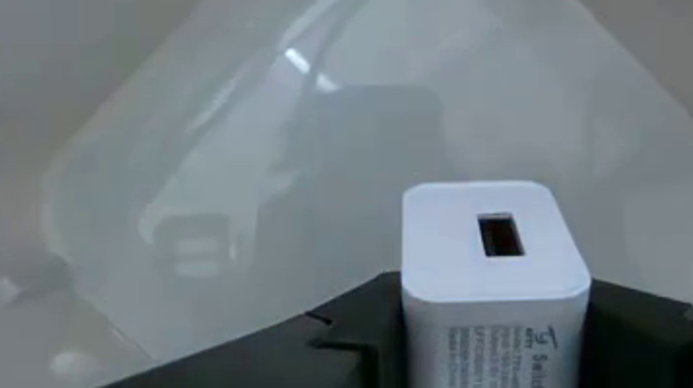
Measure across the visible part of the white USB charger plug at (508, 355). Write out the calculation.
Actual span: about 2.3 cm
Edges: (410, 355), (579, 355)
Span in the image = 579 - 410 = 169 px
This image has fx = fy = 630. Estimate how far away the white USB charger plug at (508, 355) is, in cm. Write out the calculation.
Depth = focal length * actual span / span in the image = 630 * 2.3 / 169 = 8.6 cm
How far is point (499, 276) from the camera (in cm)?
8.3
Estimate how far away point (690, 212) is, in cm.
15.7
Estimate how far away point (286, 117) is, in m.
0.149
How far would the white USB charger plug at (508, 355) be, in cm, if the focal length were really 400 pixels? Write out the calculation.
Depth = focal length * actual span / span in the image = 400 * 2.3 / 169 = 5.4 cm
